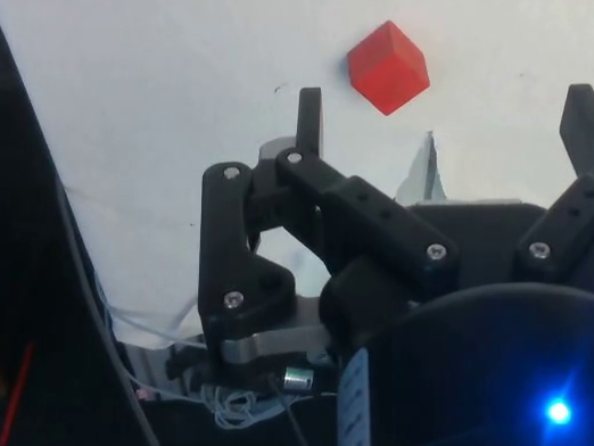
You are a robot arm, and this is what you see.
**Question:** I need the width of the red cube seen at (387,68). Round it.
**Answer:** roughly 6 centimeters

